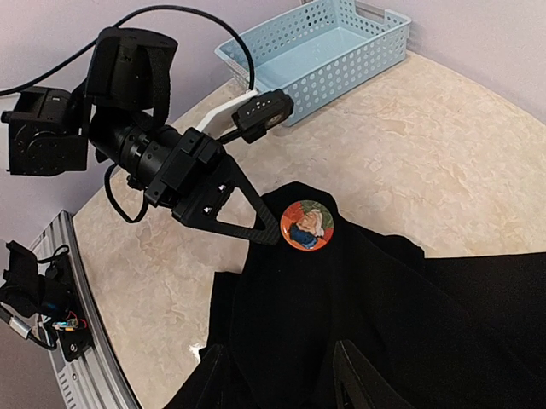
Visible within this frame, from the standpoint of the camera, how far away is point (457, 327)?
23.8 centimetres

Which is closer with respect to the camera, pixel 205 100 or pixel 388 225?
pixel 388 225

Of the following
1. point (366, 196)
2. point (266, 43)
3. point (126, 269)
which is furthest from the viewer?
point (266, 43)

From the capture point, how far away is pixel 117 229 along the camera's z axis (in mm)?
430

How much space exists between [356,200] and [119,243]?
0.361m

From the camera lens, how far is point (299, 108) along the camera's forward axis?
410 mm

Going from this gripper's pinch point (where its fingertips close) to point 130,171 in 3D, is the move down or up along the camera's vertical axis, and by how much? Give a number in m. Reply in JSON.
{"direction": "up", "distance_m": 0.081}

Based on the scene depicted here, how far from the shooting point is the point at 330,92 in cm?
41.6

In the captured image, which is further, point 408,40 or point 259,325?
point 408,40

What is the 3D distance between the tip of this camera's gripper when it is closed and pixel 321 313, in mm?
194

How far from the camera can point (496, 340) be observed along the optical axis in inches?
8.47

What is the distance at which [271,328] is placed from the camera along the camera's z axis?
10.94 inches

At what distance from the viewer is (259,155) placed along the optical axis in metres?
0.421

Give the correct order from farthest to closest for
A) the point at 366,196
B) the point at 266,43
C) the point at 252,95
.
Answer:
the point at 266,43
the point at 366,196
the point at 252,95

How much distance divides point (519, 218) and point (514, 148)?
0.374 ft

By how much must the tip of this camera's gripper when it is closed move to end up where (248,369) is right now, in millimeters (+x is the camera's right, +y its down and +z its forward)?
(-28, 114, 169)

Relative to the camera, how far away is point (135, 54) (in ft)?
0.578

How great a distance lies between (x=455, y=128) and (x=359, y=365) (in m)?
0.401

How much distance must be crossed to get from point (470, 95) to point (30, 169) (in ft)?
1.883

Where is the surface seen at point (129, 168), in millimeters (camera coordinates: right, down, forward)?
(-124, -31, 225)

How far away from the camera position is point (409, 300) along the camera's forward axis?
10.10 inches

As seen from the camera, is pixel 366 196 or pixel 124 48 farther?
pixel 366 196

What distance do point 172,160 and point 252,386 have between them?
8.96 inches

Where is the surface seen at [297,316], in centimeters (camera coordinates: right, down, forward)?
(2.2, 11.2, 27.7)

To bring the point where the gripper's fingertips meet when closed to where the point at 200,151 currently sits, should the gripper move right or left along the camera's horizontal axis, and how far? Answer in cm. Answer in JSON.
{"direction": "left", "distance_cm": 5.5}

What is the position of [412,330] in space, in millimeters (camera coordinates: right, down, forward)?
(134, 122, 244)

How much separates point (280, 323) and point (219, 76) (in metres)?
0.503
